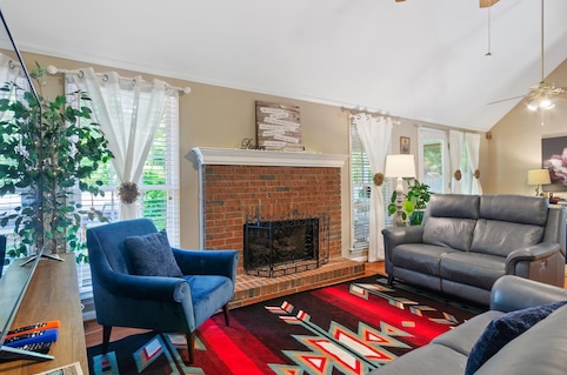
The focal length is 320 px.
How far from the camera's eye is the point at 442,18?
3498 mm

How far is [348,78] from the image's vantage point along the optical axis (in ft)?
12.9

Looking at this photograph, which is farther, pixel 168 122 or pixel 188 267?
pixel 168 122

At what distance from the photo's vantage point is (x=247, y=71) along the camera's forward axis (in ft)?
11.3

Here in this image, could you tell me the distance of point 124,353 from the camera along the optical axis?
2302 millimetres

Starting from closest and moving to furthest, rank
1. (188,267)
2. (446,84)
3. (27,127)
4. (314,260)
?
(27,127)
(188,267)
(314,260)
(446,84)

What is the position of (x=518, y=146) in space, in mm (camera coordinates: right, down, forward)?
(4592, -809, 5936)

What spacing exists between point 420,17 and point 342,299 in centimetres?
314

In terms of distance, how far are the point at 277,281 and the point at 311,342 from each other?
104 cm

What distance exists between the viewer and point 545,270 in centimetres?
247

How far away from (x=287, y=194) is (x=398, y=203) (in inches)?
65.4

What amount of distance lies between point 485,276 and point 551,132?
4639mm

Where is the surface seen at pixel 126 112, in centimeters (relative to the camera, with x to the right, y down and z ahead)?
(-142, -69, 300)

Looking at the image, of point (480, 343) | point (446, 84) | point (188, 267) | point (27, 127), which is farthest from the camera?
point (446, 84)

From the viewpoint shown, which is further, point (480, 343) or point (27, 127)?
point (27, 127)

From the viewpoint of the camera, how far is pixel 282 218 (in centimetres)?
379

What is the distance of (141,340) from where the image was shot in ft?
8.13

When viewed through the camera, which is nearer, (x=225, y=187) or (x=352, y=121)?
(x=225, y=187)

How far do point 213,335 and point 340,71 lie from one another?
309 cm

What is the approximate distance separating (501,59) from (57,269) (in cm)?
577

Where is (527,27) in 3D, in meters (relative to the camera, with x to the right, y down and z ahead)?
(3.39, -2.22, 4.14)

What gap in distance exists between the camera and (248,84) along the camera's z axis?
3.57m

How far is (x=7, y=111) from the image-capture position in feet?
4.21
